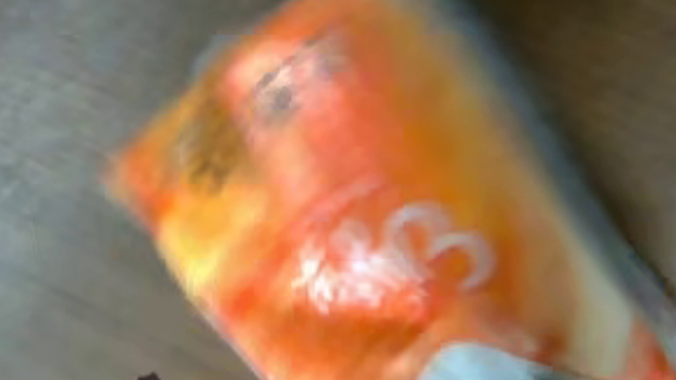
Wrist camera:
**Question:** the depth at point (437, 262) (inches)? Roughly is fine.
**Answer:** 4 inches.

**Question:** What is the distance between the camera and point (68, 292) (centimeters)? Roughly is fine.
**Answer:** 15 centimeters.

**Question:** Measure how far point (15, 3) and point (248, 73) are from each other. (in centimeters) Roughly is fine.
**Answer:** 6 centimeters.

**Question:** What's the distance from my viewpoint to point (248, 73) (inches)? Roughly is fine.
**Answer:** 4 inches.

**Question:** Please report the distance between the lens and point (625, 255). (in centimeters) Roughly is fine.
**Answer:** 11 centimeters.

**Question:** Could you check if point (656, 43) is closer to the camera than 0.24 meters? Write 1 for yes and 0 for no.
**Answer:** 1

